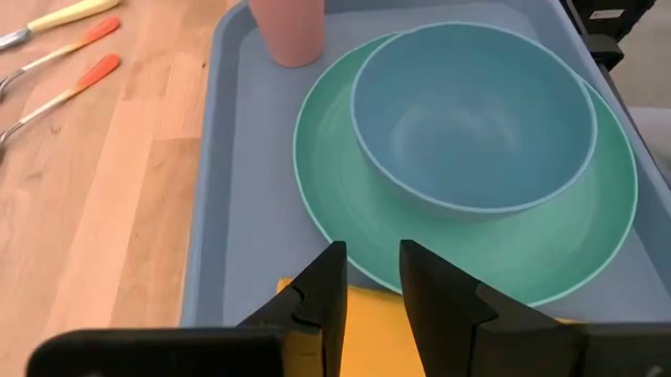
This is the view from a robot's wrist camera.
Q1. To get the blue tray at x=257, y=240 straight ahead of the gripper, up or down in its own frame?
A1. down

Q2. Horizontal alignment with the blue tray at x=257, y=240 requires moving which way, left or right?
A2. left

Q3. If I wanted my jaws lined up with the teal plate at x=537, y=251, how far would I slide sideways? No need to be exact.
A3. 13 centimeters right

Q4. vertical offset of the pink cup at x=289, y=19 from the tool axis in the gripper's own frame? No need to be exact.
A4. 10 centimeters up

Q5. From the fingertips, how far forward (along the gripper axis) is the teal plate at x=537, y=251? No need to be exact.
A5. 12 centimeters

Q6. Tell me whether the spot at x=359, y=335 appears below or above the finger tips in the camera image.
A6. below

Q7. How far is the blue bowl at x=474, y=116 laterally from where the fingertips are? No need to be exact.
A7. 10 centimeters right

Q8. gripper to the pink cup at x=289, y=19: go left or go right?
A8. left

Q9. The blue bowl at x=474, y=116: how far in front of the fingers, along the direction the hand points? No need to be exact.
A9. 18 centimeters

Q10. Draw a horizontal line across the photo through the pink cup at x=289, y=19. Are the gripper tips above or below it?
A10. below

